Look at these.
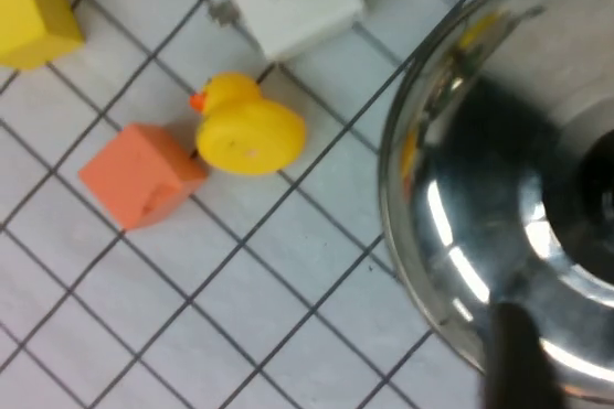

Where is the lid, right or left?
right
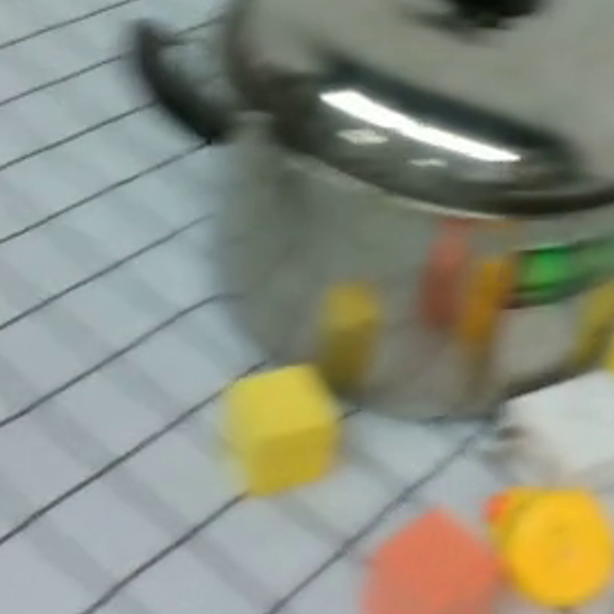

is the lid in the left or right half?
right
